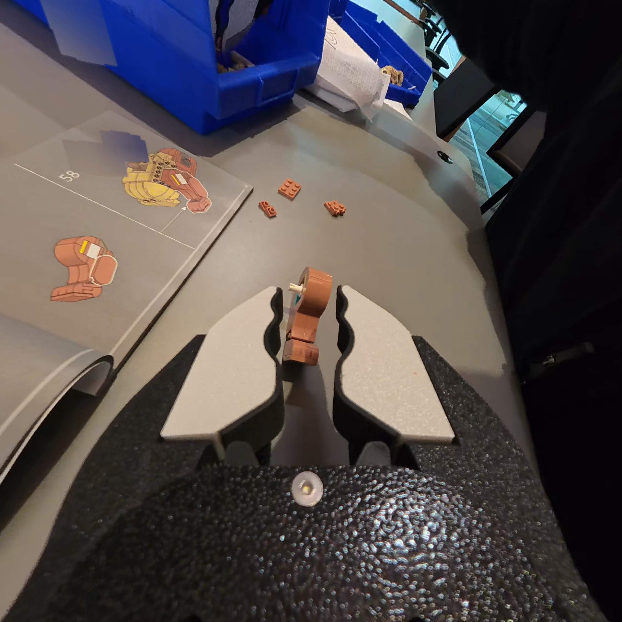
- Compared with the small brown brick assembly near (311, 303), is the grey table near (387, 252) closer to the camera?
Options: No | Yes
- No
- How far back from the lens is the open instruction booklet near (101, 252)?
Options: 11 inches | 6 inches
- 6 inches
- Tell me the distance between the open instruction booklet near (101, 252) and the grey table near (387, 252).
Options: 25 inches | 18 inches | 13 inches | 9 inches
- 9 inches
- Need depth of the spot at (457, 247) from the camera.
Options: 24 inches | 13 inches
- 13 inches
- From the camera's point of view, is the spot at (149, 552) more than 1.2 inches away?
Options: No | Yes
- Yes
- I need to know which of the spot at (363, 259) and the spot at (294, 309) is farther from the camera.
Options: the spot at (363, 259) | the spot at (294, 309)
- the spot at (363, 259)
